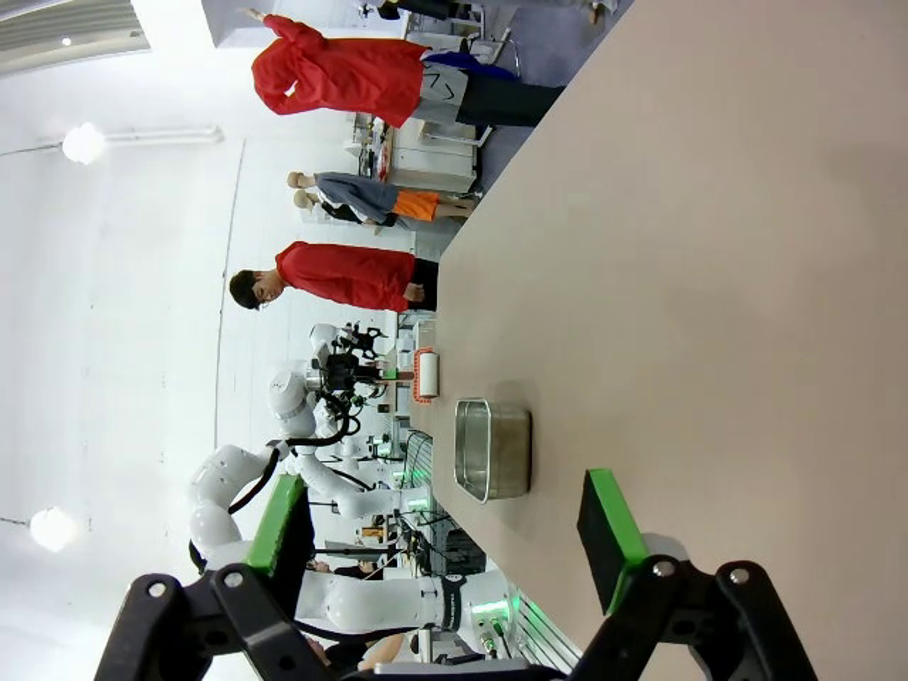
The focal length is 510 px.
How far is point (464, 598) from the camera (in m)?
1.010
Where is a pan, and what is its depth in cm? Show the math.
Pixel: (493, 451)
Opposite edges: (493, 402), (493, 500)
Size in pixels = 500 - 402 = 98 px
True size ≈ 11.4 cm
Depth = focal length * true size / size in pixels = 510 * 11.4 / 98 = 59.3 cm
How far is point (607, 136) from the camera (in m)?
0.444
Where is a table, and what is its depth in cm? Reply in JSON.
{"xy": [711, 256], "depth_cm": 30.5}
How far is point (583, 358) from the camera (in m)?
0.488
